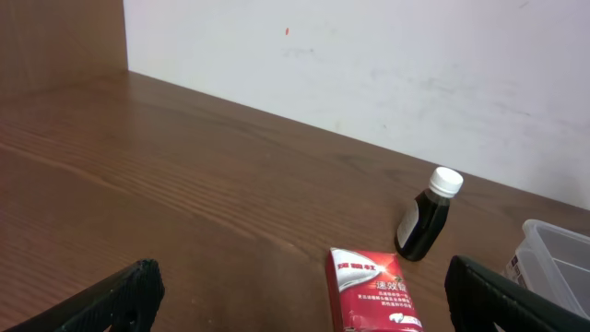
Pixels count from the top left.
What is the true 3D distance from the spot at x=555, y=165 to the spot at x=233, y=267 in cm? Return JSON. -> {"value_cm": 58.3}
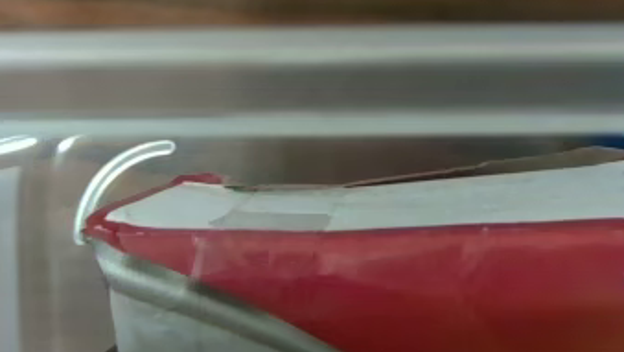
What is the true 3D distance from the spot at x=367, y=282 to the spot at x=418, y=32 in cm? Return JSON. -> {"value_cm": 7.9}
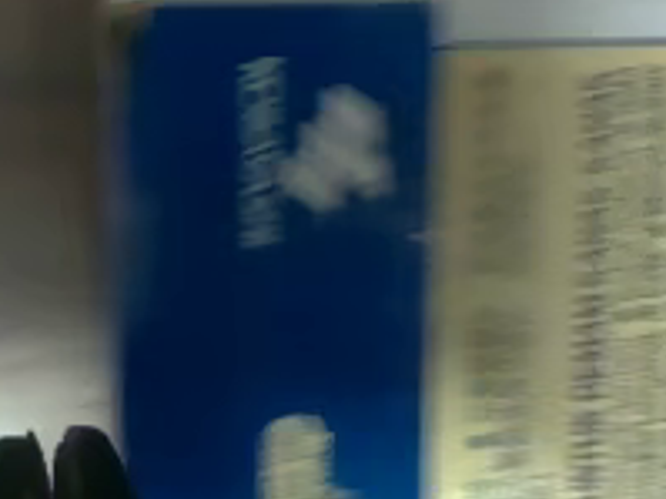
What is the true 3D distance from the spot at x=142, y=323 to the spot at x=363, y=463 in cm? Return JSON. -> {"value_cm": 2.5}
